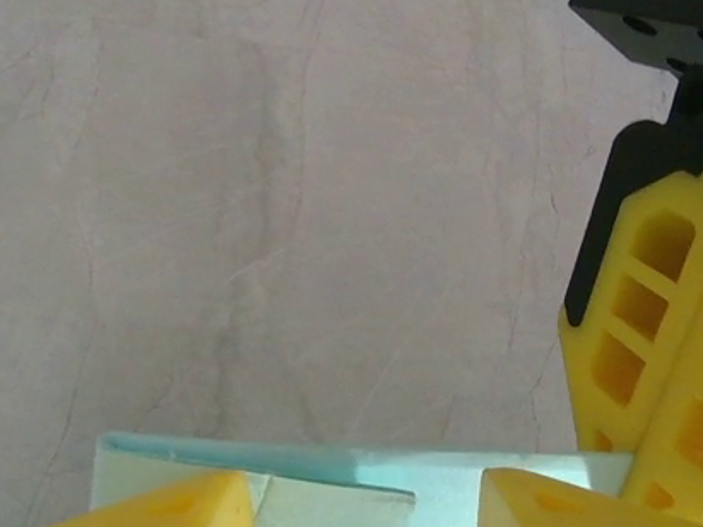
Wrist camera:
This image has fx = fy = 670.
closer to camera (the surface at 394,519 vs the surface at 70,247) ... the surface at 394,519
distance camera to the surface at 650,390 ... 4.2 inches
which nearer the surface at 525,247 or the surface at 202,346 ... the surface at 202,346
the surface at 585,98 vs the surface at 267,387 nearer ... the surface at 267,387
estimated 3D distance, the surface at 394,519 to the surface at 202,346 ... 4.7 inches
